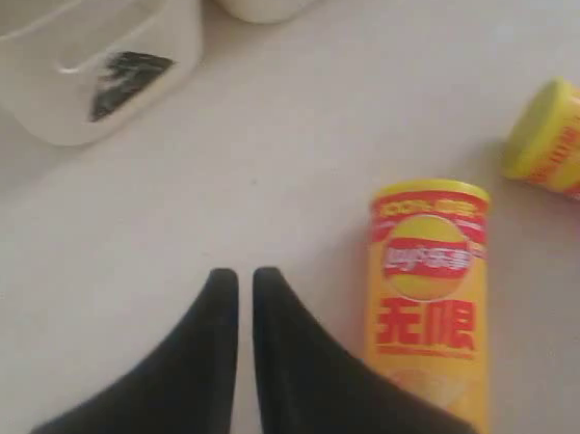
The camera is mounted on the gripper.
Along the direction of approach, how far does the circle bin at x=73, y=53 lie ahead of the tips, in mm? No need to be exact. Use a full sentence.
Counting only the direction the gripper points, the circle bin at x=73, y=53 is ahead of the jaw tips by 205 millimeters.
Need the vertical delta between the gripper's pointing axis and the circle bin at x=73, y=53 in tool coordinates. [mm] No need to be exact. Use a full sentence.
In the end effector frame, the vertical misalignment between the approach axis and the circle bin at x=73, y=53 is 48 millimeters up.
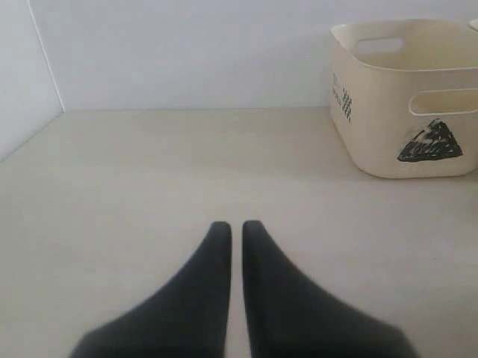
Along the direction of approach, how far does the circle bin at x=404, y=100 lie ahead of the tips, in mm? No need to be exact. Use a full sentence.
Counting only the direction the gripper points, the circle bin at x=404, y=100 is ahead of the jaw tips by 280 millimeters.
